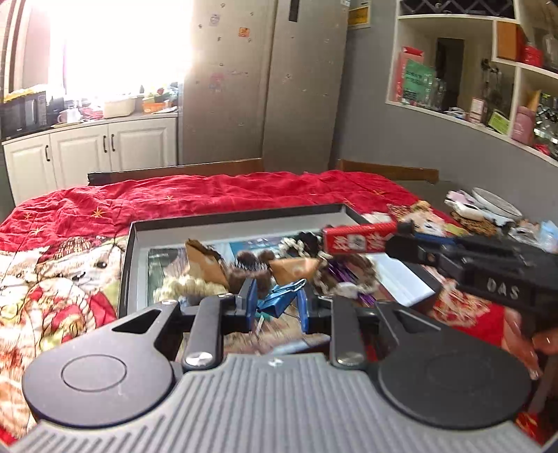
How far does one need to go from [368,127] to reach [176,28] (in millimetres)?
1442

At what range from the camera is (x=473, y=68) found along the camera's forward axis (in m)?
1.385

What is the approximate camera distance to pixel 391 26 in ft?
3.357

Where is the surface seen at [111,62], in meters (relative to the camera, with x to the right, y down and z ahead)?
(-1.277, -1.233, 1.425)

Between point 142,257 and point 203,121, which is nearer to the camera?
point 142,257

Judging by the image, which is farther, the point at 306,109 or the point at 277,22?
the point at 306,109

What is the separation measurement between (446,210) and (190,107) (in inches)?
46.53

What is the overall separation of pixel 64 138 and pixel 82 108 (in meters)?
0.282

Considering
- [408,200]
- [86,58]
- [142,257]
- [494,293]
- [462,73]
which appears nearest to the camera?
[494,293]

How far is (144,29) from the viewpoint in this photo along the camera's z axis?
1393 mm

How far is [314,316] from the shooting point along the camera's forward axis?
0.317 ft

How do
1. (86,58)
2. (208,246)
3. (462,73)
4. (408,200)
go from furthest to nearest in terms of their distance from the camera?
(462,73) > (86,58) > (408,200) > (208,246)

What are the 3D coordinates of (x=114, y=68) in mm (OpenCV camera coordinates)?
(-1254, -1191, 1455)

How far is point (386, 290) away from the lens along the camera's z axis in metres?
0.285

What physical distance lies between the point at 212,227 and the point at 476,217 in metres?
0.637

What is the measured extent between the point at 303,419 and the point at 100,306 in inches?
10.56

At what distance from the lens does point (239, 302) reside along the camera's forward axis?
0.357ft

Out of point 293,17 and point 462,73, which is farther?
point 462,73

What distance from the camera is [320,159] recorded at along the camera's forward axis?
1583mm

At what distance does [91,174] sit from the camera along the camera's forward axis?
19.94 inches

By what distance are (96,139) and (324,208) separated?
158.1 centimetres

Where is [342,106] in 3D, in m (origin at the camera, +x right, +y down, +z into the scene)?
(0.422, -0.738, 1.509)

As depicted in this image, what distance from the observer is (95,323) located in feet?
0.644
